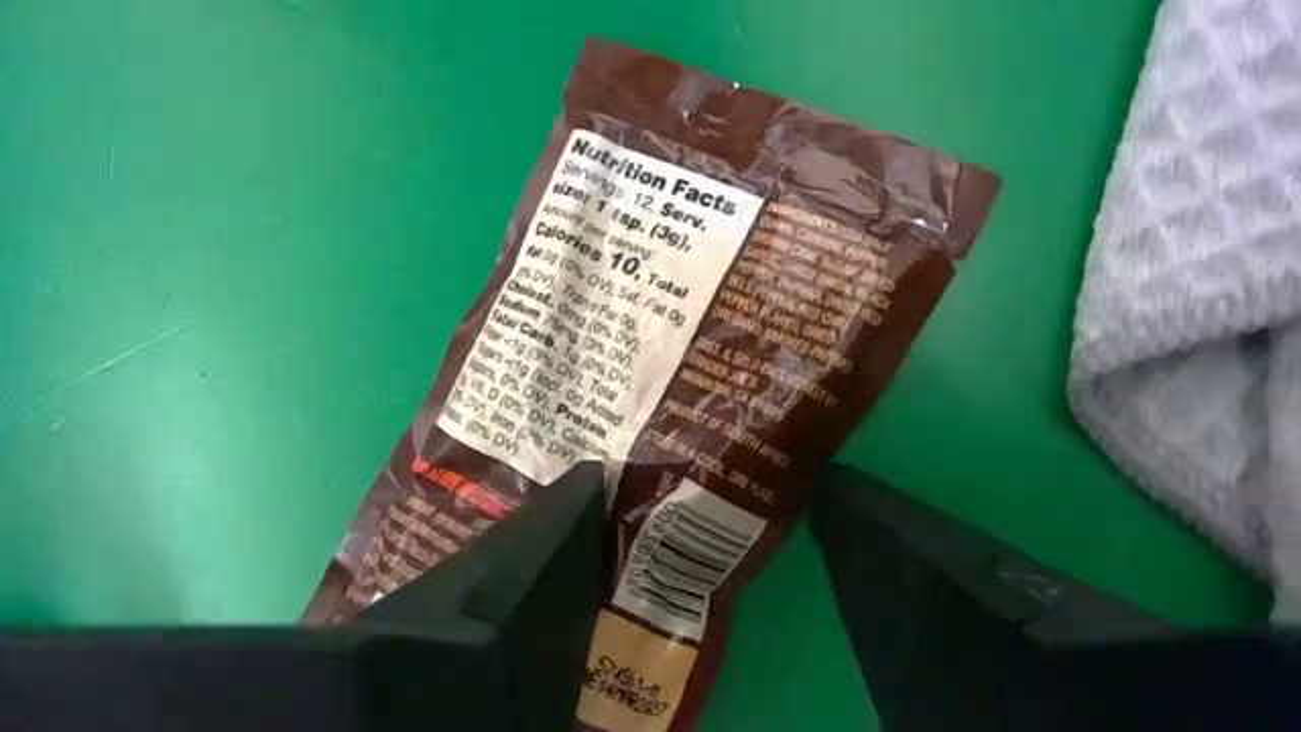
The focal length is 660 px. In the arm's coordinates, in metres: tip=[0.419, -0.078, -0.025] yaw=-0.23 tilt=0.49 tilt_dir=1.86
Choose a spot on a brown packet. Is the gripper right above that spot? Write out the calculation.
Brown packet: pixel (692, 348)
Going straight down, the gripper lands at: (717, 487)
Offset right in the picture ~ -0.001 m
Offset up in the picture ~ 0.020 m
Picture right, in the arm's axes = (cos(yaw), sin(yaw)) = (cos(-0.23), sin(-0.23)) = (0.974, -0.228)
Picture up, in the arm's axes = (-sin(yaw), cos(yaw)) = (0.228, 0.974)
Move = offset right * picture right + offset up * picture up = -0.001 * (0.974, -0.228) + 0.020 * (0.228, 0.974) = (0.004, 0.020) m
Target = tip + move = (0.419, -0.078) + (0.004, 0.020) = (0.423, -0.058) m
Distance to move = sqrt(0.004**2 + 0.020**2) = 0.02040 m
Lined up (within 0.02 m)? 0.02040 >= 0.02, so no
